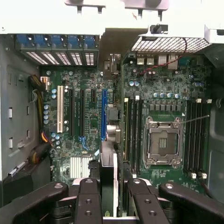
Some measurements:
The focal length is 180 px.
Operator: Please tell me the depth of the CPU socket at (163, 142) as seen from the camera. [cm]
Robot: I'd estimate 36.3cm.
Operator: How far away does the gpu at (108, 165) sit from the point where this was shot? [cm]
Robot: Somewhere near 12.4cm.
Operator: dist the point at (160, 119) to the point at (26, 27)? [cm]
Robot: Best guess: 27.3cm.
Operator: Depth reading at the point at (187, 108)? [cm]
Robot: That's 36.3cm.
